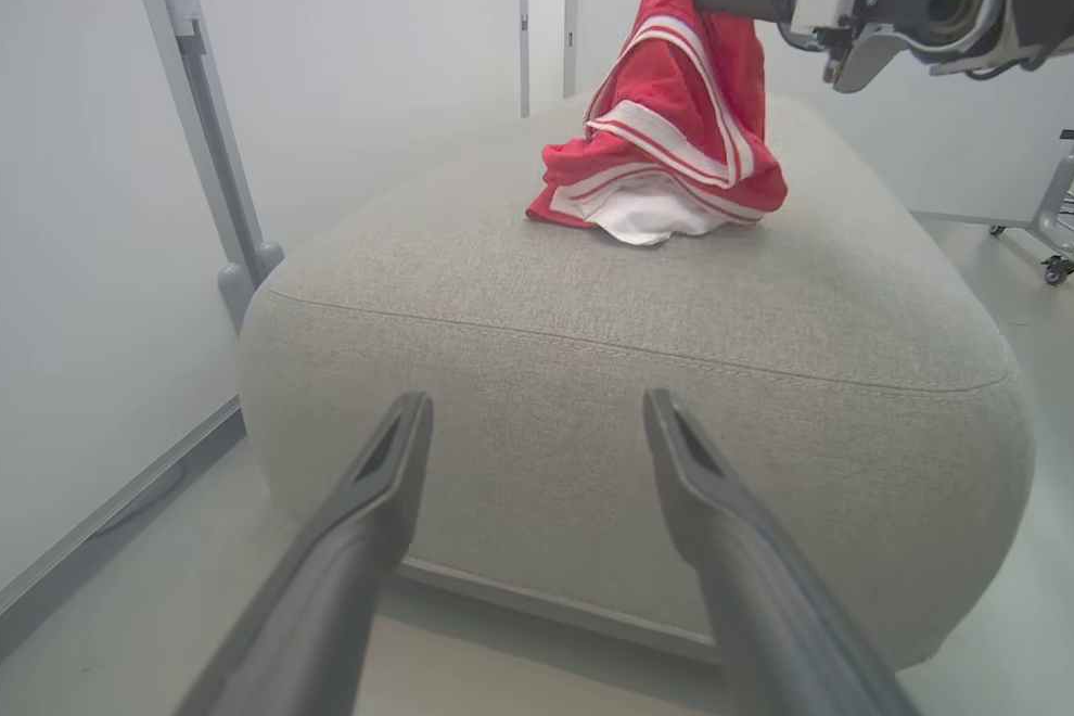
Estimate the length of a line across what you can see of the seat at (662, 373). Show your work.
Real size ≈ 52.5 cm
Edges: (237, 354), (1023, 390)
Size in the image = √((1023 - 237)² + (390 - 354)²) = 787 px
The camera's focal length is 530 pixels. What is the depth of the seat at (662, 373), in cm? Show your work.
Distance = focal length · real size / size in the image = 530 · 52.5 / 787 = 35.4 cm
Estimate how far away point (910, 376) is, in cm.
28.9
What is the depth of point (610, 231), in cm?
36.7
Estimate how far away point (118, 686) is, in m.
0.468
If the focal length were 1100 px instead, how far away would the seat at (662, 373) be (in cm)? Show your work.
Distance = focal length · real size / size in the image = 1100 · 52.5 / 787 = 73.4 cm
